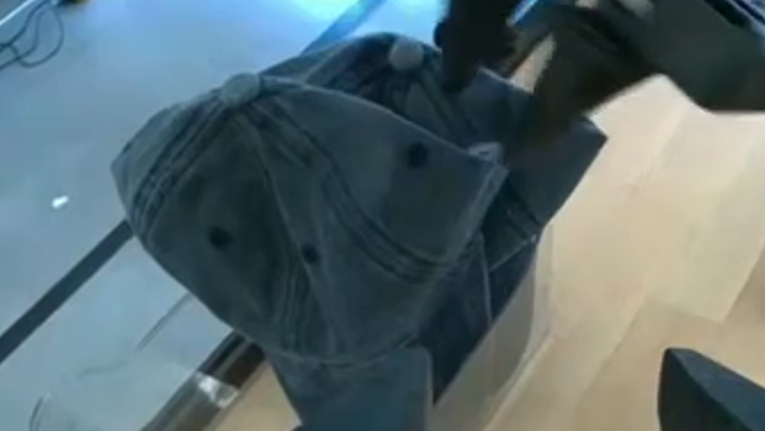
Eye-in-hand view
Q1. The distance from the gripper fingertips to the hat seen at [335, 218] is what?
A1. ~21.9 centimetres

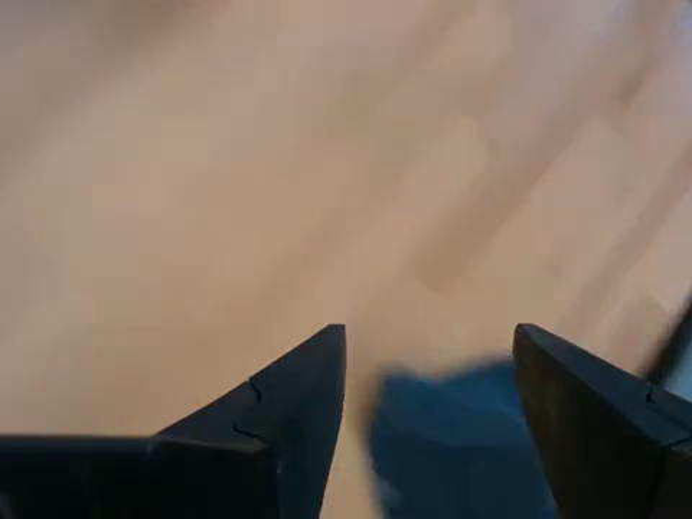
Q2. The distance from the gripper fingertips to the hat seen at [449, 431] is what?
A2. ~23.9 centimetres

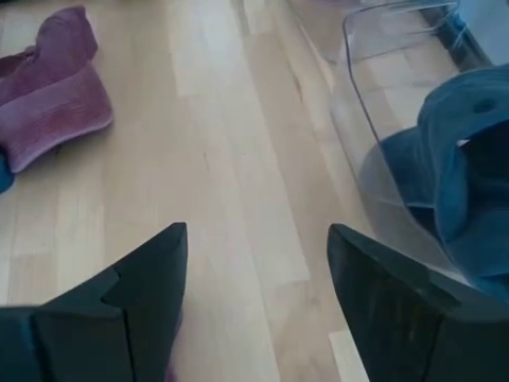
Q3. The distance from the gripper fingertips to the blue hat seen at [490, 159] is what?
A3. ~19.7 centimetres

